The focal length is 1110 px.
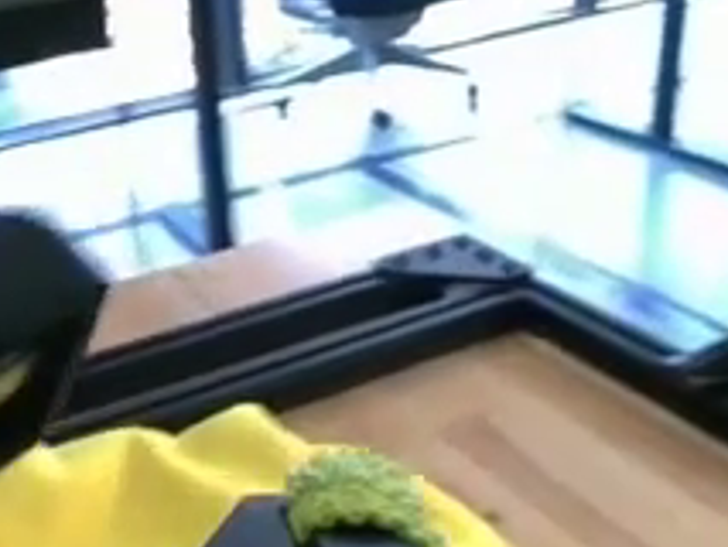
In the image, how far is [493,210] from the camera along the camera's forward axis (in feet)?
9.893

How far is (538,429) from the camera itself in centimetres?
51.7

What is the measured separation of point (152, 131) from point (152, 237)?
2.066 ft

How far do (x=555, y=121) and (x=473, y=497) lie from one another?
3234 mm

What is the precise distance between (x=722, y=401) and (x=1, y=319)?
1.296 feet

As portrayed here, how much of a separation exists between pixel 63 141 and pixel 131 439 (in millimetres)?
3054

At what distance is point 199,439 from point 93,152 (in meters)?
2.993

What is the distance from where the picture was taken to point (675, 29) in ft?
11.083

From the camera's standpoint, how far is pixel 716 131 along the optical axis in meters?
3.433

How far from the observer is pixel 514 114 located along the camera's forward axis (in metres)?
3.673

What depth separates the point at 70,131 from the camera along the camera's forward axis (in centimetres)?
337.2

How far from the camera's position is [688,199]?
118.83 inches

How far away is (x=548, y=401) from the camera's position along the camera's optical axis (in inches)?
21.20

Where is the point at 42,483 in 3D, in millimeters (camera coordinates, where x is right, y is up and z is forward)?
(-123, -80, 407)

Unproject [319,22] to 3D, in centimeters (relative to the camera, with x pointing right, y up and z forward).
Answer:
(-14.5, 73.9, 336.5)

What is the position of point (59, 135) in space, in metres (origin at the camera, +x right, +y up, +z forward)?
(-0.939, 0.427, 3.359)

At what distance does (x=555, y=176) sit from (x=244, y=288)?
2.671 metres

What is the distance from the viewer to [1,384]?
184mm
